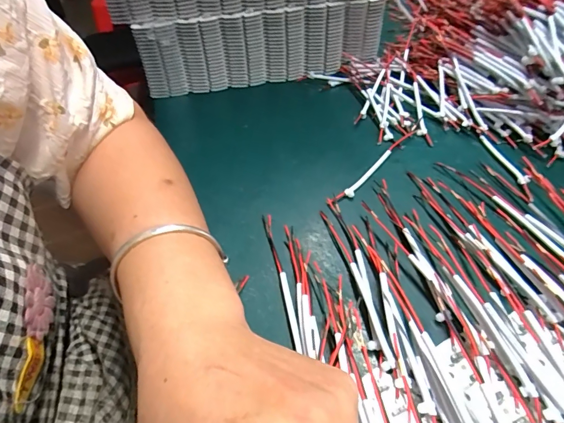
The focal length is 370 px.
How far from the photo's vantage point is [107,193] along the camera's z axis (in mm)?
238

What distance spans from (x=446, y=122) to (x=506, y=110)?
54 mm

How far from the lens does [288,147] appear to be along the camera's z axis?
0.382 meters

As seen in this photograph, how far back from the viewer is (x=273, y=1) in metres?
0.422

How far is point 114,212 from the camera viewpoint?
0.743ft

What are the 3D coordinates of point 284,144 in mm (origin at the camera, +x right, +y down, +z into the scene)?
(2, -71, 389)

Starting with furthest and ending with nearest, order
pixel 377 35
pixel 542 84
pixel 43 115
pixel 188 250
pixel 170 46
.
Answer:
pixel 377 35 → pixel 170 46 → pixel 542 84 → pixel 43 115 → pixel 188 250

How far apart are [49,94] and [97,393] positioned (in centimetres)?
19.8

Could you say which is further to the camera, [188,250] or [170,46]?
[170,46]

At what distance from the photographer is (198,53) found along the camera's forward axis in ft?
1.438

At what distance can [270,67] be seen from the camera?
472 mm

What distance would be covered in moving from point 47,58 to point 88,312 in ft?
0.649

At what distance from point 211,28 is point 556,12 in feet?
1.129

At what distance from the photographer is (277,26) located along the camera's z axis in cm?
43.9

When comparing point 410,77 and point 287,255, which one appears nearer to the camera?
point 287,255

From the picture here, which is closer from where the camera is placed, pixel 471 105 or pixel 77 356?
pixel 77 356

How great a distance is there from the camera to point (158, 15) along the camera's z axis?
41.1 cm

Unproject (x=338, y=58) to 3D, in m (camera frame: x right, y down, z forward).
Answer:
(0.073, -0.196, 0.477)

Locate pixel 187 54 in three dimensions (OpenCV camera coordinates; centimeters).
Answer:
(-11.1, -18.4, 43.6)

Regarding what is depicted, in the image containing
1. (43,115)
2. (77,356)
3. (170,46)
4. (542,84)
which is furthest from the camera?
(170,46)

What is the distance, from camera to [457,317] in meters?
0.227

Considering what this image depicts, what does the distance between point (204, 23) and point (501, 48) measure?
317 mm

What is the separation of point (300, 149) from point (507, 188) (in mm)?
188
